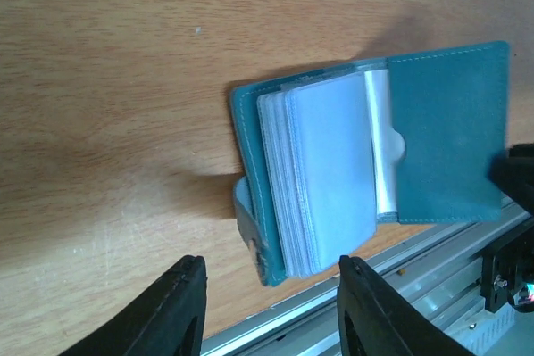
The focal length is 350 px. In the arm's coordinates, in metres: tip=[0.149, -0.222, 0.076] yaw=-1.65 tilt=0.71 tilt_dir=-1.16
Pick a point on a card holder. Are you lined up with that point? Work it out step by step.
Card holder: pixel (442, 89)
Going straight down, the gripper lands at: (175, 212)
Gap right in the image ≈ 0.131 m
Gap up in the image ≈ 0.056 m
Image right, in the arm's axes = (cos(yaw), sin(yaw)) = (cos(-1.65), sin(-1.65)) = (-0.079, -0.997)
Image up, in the arm's axes = (-sin(yaw), cos(yaw)) = (0.997, -0.079)
Move = gap right × image right + gap up × image up = 0.131 × (-0.079, -0.997) + 0.056 × (0.997, -0.079) = (0.045, -0.135) m
Goal = tip + move = (0.149, -0.222) + (0.045, -0.135) = (0.194, -0.357) m
Distance to move = √(0.045² + (-0.135)²) = 0.142 m
Lined up (within 0.02 m)? 0.142 ≥ 0.02, so no
